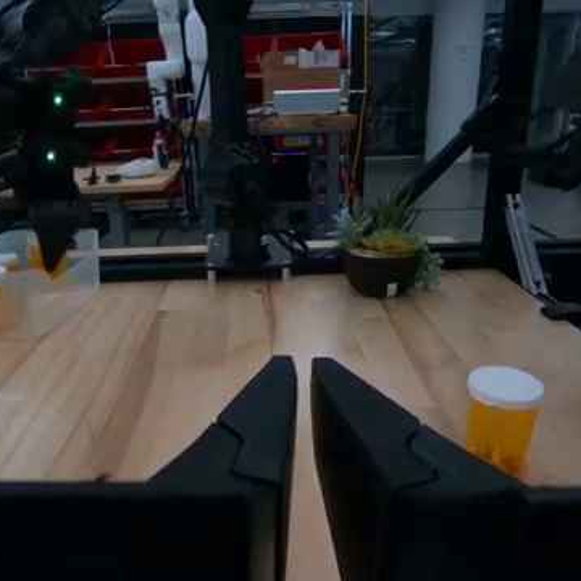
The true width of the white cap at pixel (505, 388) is 4.6 cm.
